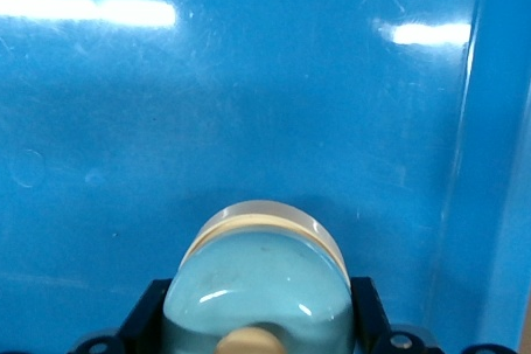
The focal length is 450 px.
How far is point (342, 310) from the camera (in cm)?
12.4
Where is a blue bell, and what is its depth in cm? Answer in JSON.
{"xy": [258, 300], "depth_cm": 11.6}
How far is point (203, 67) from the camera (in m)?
0.174
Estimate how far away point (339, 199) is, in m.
0.175
